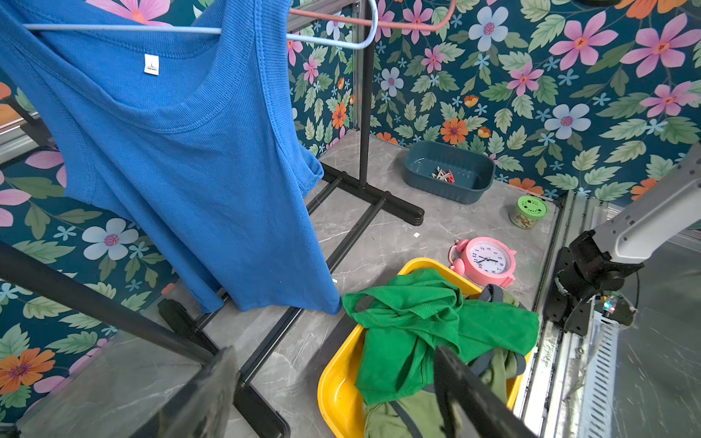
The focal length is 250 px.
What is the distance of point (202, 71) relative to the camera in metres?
0.222

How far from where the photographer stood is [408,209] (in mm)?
682

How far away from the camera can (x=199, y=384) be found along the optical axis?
7.1 centimetres

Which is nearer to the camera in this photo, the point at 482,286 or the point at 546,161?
the point at 482,286

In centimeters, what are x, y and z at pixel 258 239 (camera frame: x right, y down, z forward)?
(-12.3, 2.8, 37.4)

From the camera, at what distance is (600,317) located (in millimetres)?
510

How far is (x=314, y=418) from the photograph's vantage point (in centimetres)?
43.4

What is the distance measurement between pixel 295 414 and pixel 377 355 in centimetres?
18.2

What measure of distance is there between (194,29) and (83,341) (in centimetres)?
64.1

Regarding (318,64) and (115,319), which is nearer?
(115,319)

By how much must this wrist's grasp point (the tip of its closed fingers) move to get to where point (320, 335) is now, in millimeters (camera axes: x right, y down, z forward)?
(-39, 179, 425)

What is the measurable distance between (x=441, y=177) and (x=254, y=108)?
0.689 meters

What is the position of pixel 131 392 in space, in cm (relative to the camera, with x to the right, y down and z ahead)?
(-40.4, 31.5, 47.6)

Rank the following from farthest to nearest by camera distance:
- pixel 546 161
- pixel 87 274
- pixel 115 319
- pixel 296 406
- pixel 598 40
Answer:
1. pixel 546 161
2. pixel 598 40
3. pixel 87 274
4. pixel 296 406
5. pixel 115 319

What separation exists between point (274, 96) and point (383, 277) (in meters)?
0.472

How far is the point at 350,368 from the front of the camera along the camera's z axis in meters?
0.463

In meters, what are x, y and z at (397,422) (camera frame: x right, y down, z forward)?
(0.093, 0.303, 0.391)

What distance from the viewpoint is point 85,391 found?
0.484 meters

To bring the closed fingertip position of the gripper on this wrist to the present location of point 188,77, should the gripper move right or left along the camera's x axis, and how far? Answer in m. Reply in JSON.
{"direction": "left", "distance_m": 0.139}

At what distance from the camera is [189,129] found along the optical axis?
0.790 feet

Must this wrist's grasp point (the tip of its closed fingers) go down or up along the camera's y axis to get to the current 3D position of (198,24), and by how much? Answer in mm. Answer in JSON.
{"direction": "up", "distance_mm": 209}

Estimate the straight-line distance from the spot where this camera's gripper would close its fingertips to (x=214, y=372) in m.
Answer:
0.044

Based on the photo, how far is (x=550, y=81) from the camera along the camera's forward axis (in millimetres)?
619

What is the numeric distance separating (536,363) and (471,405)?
56.6 centimetres

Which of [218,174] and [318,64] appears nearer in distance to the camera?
[218,174]

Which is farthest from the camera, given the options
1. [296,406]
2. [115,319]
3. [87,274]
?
[87,274]

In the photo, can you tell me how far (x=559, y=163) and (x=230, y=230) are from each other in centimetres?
89.4
